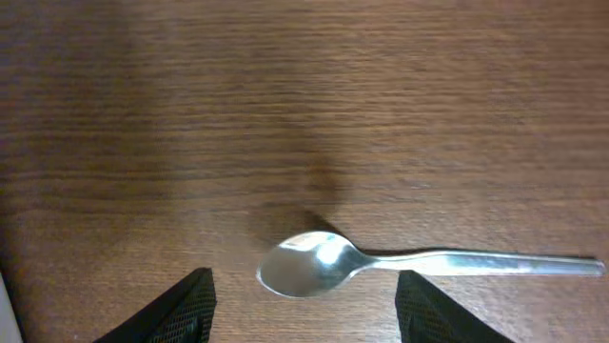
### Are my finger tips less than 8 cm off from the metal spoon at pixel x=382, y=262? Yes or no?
Yes

